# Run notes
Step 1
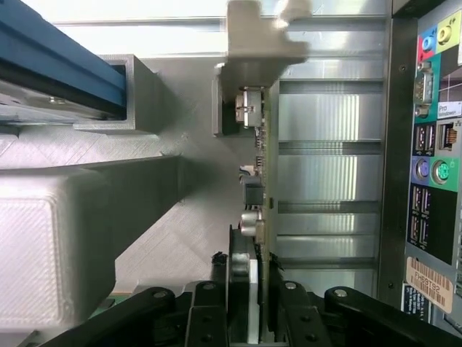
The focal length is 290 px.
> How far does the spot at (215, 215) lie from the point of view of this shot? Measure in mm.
190
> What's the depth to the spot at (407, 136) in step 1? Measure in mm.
171
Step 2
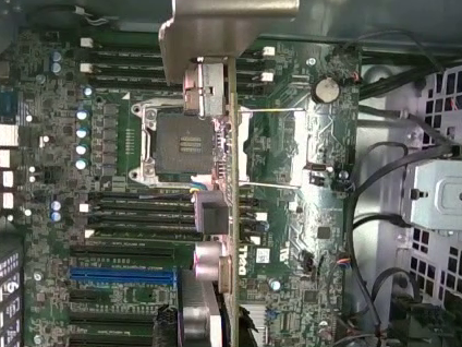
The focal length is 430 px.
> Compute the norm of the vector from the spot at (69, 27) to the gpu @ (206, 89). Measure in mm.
273
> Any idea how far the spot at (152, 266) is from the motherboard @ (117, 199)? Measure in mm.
65
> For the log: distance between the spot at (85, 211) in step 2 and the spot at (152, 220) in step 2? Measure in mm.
58
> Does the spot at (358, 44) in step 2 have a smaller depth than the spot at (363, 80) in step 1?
no
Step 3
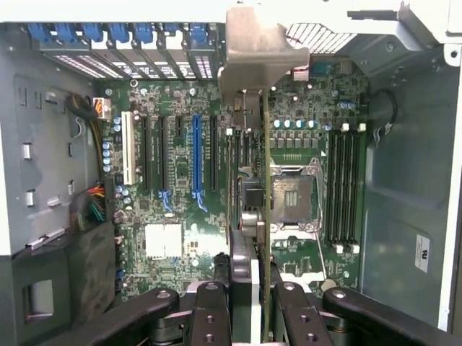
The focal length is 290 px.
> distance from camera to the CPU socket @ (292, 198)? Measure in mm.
350
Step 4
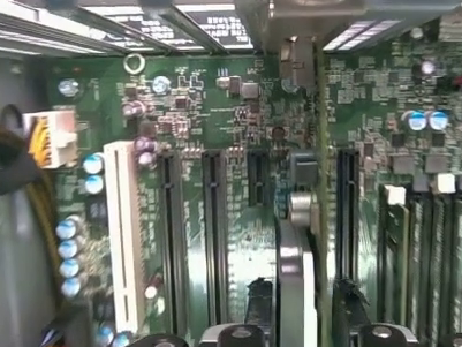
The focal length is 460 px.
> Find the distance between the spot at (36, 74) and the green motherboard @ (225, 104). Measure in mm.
85
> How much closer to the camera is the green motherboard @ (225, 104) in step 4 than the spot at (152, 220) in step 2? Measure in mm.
158
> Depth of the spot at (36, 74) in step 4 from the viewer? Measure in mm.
210
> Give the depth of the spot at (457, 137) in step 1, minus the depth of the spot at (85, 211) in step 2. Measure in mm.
-202
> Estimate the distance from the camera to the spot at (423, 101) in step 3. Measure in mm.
239
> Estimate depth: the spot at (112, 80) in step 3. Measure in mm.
335
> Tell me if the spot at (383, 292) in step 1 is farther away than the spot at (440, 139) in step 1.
yes
